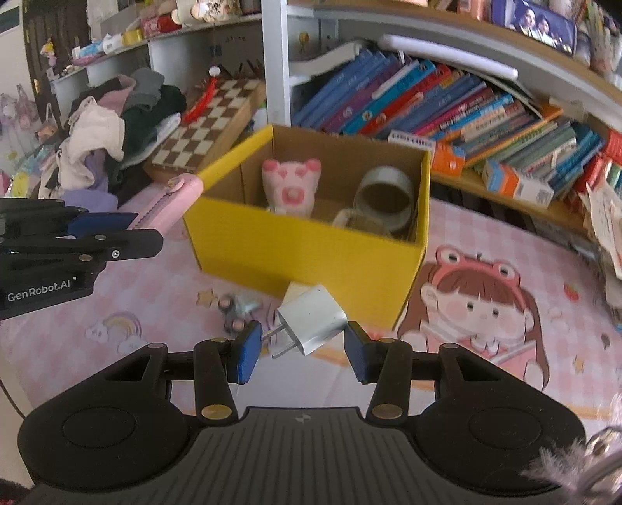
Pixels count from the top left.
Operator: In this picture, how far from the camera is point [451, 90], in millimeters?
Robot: Looks like 405 millimeters.
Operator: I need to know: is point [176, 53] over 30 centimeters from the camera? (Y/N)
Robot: Y
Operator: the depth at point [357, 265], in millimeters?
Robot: I'd estimate 241 millimeters.
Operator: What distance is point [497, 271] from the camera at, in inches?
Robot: Its depth is about 13.6 inches.
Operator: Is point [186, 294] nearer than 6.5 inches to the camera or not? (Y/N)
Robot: N
